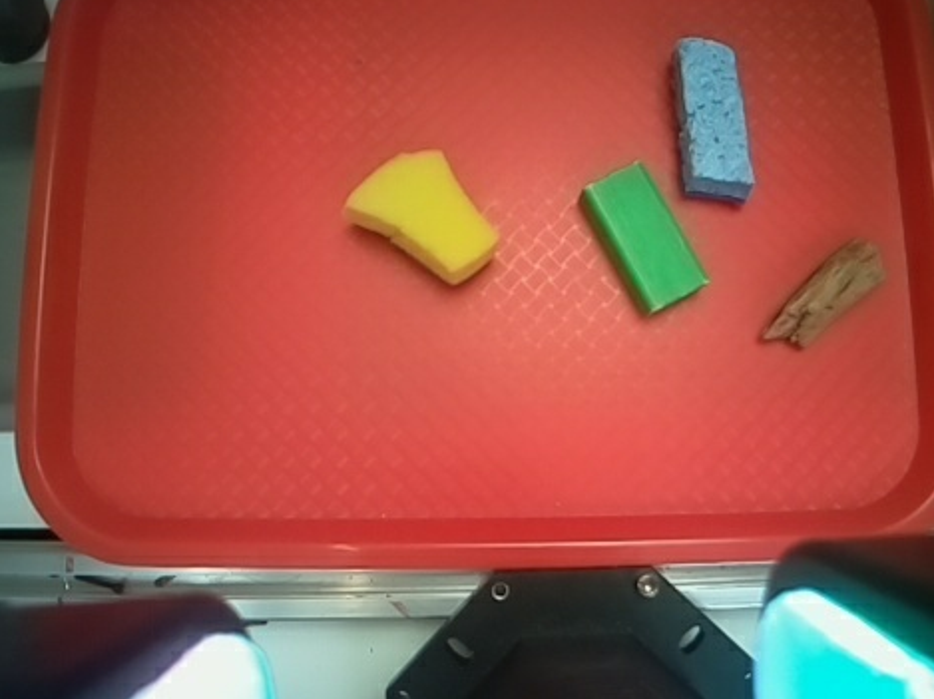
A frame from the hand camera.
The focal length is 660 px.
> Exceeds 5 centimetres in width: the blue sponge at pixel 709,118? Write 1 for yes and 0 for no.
0
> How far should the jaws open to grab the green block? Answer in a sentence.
Side to side, the width of the green block is about 3 centimetres.
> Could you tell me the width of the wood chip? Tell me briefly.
The true width of the wood chip is 2 centimetres.
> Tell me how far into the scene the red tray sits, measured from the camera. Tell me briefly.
The camera depth at the red tray is 28 centimetres.
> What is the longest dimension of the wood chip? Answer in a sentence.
From one end to the other, the wood chip is roughly 6 centimetres.
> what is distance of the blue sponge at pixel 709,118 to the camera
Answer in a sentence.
The estimated depth of the blue sponge at pixel 709,118 from the camera is 29 centimetres.
